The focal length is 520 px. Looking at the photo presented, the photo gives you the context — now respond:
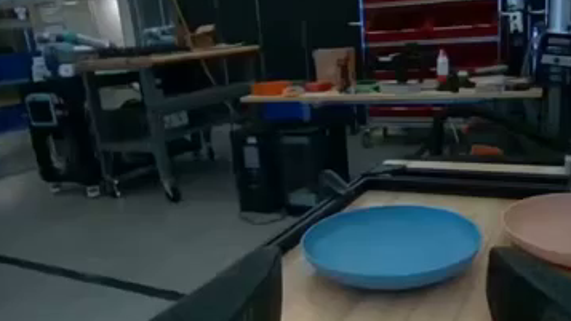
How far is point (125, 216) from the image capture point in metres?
3.743

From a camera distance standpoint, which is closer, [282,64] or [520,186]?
[520,186]

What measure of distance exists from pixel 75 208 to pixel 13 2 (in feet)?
8.877

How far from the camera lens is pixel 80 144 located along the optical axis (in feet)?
14.151

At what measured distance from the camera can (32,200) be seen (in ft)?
14.316

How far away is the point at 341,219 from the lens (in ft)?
2.108

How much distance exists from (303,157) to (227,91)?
3.513 ft

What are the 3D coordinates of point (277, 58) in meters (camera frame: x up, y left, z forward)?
(0.820, 0.049, 4.251)

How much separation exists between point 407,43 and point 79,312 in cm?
254.6

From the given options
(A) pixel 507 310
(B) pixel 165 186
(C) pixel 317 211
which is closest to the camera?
(A) pixel 507 310

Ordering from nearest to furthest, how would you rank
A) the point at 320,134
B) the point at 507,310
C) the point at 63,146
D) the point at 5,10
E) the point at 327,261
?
the point at 507,310 < the point at 327,261 < the point at 320,134 < the point at 63,146 < the point at 5,10

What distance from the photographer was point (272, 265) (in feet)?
0.313

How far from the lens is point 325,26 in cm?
400.4

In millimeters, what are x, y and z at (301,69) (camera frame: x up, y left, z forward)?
(716, -140, 4145)

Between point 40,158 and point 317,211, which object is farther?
point 40,158

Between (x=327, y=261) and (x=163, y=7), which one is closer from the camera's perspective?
(x=327, y=261)

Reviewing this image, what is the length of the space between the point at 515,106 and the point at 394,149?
1.444m

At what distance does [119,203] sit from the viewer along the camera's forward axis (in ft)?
13.303

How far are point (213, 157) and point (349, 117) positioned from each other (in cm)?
197.6

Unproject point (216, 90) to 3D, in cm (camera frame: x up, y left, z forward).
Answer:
(55.6, 53.0, 425.4)

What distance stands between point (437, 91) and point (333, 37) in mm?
1216

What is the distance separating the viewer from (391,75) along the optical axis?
348.1 cm

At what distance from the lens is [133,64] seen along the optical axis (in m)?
3.650
